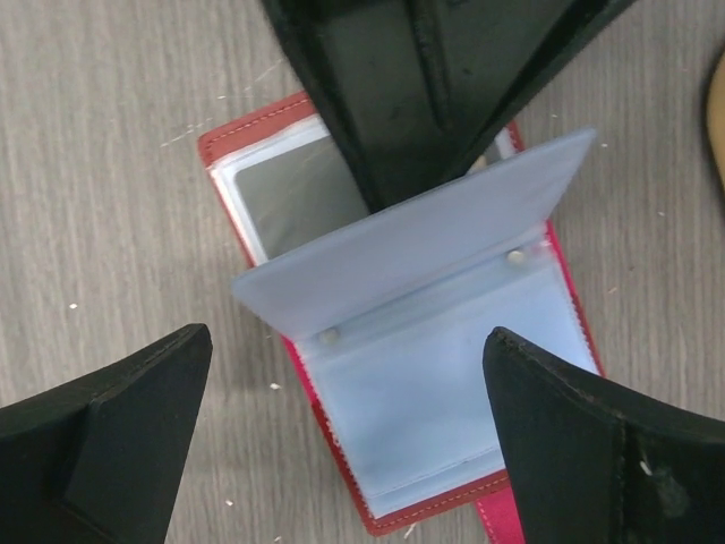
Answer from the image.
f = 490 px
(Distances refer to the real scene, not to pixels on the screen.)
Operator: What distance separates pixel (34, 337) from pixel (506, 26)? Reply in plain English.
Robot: Between pixel (34, 337) and pixel (506, 26), the distance is 18.1 cm.
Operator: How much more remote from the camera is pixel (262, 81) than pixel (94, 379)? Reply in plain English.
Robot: Pixel (262, 81) is more remote from the camera than pixel (94, 379) by 7.0 cm.
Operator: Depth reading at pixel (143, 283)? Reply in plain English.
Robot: The depth at pixel (143, 283) is 17.3 cm.
